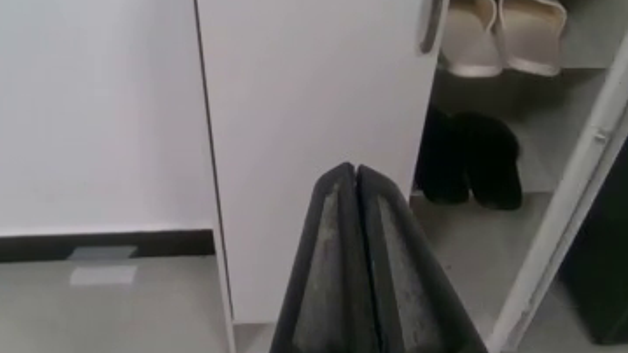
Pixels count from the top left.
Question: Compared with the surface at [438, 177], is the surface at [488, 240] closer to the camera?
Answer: Nope

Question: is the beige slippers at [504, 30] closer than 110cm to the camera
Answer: Yep

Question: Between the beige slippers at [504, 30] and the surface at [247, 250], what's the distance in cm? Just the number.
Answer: 41.7

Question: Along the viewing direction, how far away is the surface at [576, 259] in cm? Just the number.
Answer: 102.6

